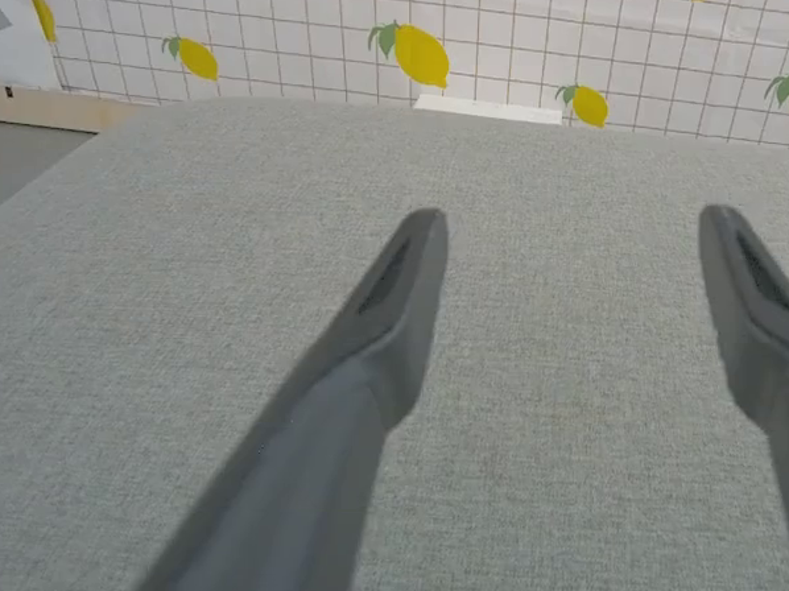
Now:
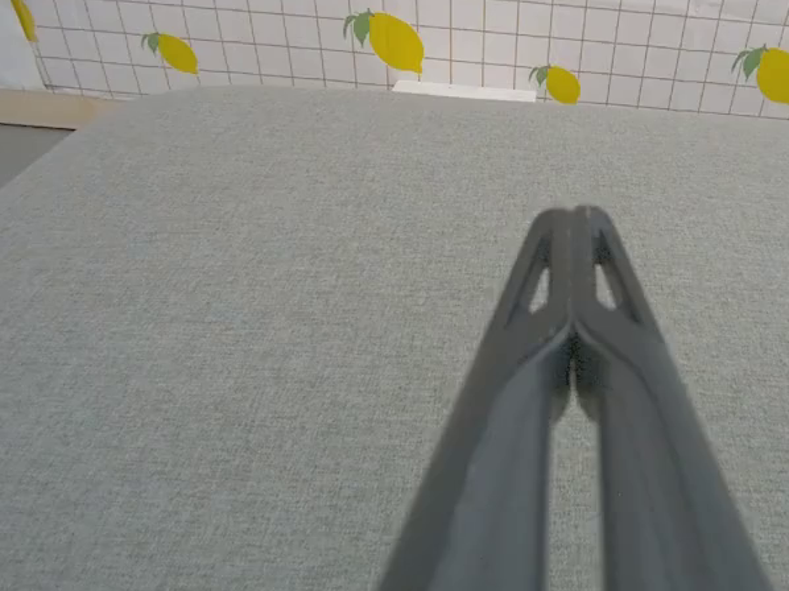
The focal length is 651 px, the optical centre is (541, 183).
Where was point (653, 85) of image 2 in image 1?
[683, 108]
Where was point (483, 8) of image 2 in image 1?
[512, 24]
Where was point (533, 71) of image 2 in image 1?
[560, 91]
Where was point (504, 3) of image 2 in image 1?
[534, 19]
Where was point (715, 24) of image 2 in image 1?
[750, 49]
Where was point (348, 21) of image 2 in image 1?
[374, 33]
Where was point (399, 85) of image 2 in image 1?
[422, 99]
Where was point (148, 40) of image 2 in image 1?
[169, 44]
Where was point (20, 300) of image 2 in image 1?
[22, 329]
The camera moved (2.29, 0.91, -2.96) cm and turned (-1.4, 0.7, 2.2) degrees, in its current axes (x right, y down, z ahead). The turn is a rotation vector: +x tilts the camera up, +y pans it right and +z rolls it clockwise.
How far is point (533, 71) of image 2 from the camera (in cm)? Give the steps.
Same point in image 1: (560, 91)
Lens distortion: small
With the camera's turn undone = (560, 91) rotated by (1.4, -0.7, -2.2) degrees = (548, 74)
Parallax in x = 548 - 533 = 15 px
Pixels from centre = 548 - 541 = 7 px
Depth = (focal length * move right - pixels from centre * move ahead) / parallax = (651 * 2.29 - 7 * (-2.96)) / 15 = (1490.79 - (-20.72)) / 15 = 1511.51 / 15 = 100.8 cm
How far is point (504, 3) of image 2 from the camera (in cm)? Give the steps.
Same point in image 1: (534, 19)
Lens distortion: small
With the camera's turn undone = (534, 19) rotated by (1.4, -0.7, -2.2) degrees = (519, 2)
Parallax in x = 519 - 504 = 15 px
Pixels from centre = 519 - 541 = -22 px
Depth = (focal length * move right - pixels from centre * move ahead) / parallax = (651 * 2.29 - (-22) * (-2.96)) / 15 = (1490.79 - 65.12) / 15 = 1425.67 / 15 = 95.0 cm
